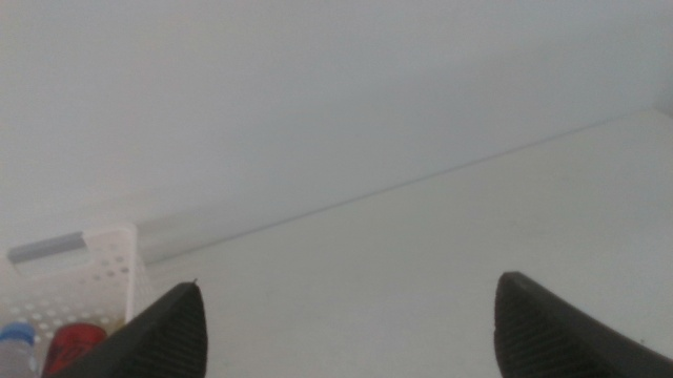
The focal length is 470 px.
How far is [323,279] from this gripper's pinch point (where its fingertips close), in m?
0.491

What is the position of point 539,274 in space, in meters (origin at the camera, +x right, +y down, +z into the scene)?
(0.238, 0.099, 0.573)

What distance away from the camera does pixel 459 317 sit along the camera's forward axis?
53.9 cm

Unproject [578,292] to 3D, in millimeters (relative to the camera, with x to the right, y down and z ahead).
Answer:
(271, 115, 548)

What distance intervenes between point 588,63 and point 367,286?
1.557ft

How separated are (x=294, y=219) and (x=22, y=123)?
0.348m

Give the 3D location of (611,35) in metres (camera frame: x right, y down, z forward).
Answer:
(0.394, -0.229, 0.697)

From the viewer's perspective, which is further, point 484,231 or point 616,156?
point 616,156

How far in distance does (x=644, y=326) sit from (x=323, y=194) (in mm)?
419

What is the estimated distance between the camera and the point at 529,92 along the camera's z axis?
710 mm

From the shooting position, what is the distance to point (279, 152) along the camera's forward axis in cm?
62.5

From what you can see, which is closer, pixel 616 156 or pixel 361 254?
pixel 361 254

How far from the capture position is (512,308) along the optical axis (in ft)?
0.353

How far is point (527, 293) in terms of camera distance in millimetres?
101

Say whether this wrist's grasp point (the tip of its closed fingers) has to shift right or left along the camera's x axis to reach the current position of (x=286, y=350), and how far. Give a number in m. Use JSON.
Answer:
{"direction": "left", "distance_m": 0.065}

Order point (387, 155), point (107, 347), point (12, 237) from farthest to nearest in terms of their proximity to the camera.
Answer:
point (387, 155), point (12, 237), point (107, 347)

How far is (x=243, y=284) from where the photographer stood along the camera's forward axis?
24.11 inches

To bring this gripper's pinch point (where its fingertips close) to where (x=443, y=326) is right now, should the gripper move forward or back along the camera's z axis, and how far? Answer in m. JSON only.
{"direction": "forward", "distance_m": 0.414}

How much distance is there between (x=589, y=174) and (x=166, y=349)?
28.58 inches

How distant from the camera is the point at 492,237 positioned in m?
0.625

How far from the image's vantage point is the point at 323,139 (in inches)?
25.01

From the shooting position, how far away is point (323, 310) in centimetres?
56.7

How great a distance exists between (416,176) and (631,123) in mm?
372

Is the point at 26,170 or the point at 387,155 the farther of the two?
the point at 387,155

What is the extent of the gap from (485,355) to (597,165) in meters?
0.377

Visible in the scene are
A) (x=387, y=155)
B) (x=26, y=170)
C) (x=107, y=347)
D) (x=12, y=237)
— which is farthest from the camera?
(x=387, y=155)

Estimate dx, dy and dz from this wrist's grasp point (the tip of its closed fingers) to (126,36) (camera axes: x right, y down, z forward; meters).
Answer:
(-0.220, -0.185, 0.362)
